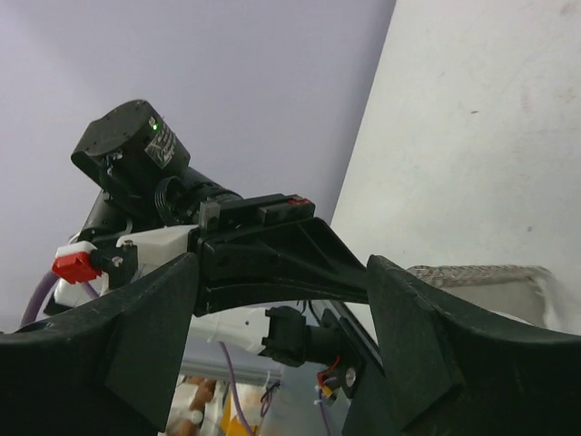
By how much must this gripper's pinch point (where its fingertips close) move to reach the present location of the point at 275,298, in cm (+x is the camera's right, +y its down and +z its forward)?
(-0.6, 3.6, 9.2)

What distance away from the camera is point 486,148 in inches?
16.23

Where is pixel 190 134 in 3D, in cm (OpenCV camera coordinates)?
(-22.4, -18.6, 81.0)

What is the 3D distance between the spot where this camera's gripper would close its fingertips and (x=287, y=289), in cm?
9.3

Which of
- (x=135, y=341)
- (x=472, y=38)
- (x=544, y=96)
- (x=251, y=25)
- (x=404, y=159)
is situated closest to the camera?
(x=135, y=341)

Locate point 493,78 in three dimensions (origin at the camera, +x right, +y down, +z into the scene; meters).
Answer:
(0.248, -0.167, 0.428)

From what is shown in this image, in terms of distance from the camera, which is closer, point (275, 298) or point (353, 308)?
point (275, 298)

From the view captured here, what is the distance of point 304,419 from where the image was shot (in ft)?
2.341

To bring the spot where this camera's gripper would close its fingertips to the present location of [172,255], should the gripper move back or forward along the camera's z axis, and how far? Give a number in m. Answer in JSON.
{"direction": "forward", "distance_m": 0.065}

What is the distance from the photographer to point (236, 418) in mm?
997

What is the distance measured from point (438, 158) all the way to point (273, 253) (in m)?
0.364

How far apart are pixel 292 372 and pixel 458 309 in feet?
2.771

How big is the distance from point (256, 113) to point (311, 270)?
2.168 ft

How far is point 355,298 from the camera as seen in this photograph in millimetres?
239

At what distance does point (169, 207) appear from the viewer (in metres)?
0.272

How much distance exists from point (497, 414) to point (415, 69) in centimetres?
67.4

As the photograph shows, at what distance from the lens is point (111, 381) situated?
0.244 ft

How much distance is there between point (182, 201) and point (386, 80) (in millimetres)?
619

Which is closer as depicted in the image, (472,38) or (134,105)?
(134,105)

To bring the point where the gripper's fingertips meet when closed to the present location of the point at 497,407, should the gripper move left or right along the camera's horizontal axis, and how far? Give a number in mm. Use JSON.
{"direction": "right", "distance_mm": 40}

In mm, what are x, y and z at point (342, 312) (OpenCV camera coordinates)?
(99, 176, 654)

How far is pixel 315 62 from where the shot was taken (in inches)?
32.78

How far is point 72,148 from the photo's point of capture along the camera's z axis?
2.519 feet

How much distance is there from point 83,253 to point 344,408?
52.4 centimetres

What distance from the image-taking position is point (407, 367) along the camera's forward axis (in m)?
0.099

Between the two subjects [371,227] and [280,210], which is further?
[371,227]

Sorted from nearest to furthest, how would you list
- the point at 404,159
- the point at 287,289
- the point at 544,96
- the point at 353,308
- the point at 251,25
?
the point at 287,289 → the point at 544,96 → the point at 404,159 → the point at 353,308 → the point at 251,25
